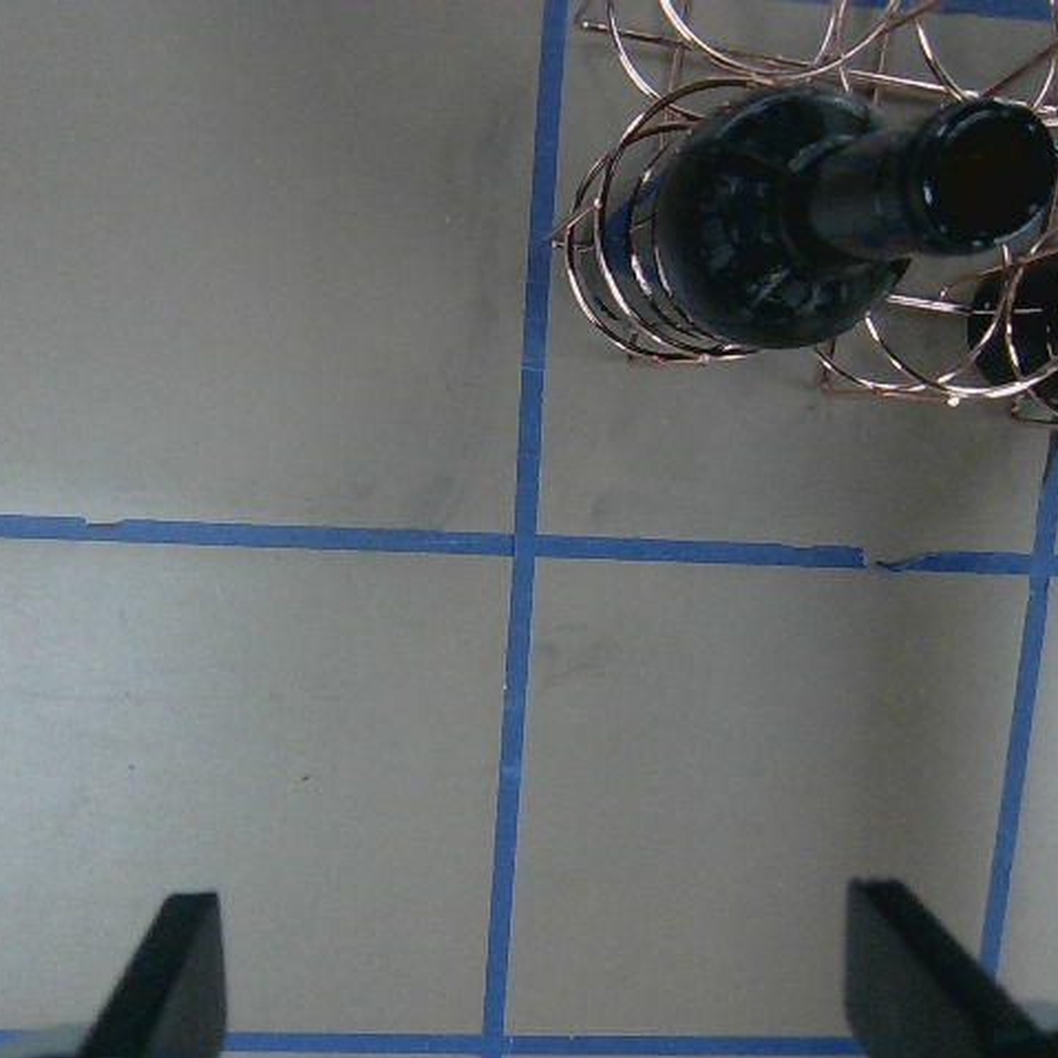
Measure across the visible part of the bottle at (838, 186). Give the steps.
Physical size ≈ 5.9 cm
Edge pixels: (785, 89), (892, 285)
Size in pixels = √((892 - 785)² + (285 - 89)²) = 223 px
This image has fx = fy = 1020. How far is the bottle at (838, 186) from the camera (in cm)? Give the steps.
Distance = focal length × physical size / size in pixels = 1020 × 5.9 / 223 = 27.0 cm
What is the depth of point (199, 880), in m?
0.461
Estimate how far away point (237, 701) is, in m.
0.451
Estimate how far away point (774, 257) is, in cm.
26.4
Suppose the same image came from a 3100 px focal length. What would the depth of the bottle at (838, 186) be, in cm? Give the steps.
Distance = focal length × physical size / size in pixels = 3100 × 5.9 / 223 = 82.0 cm
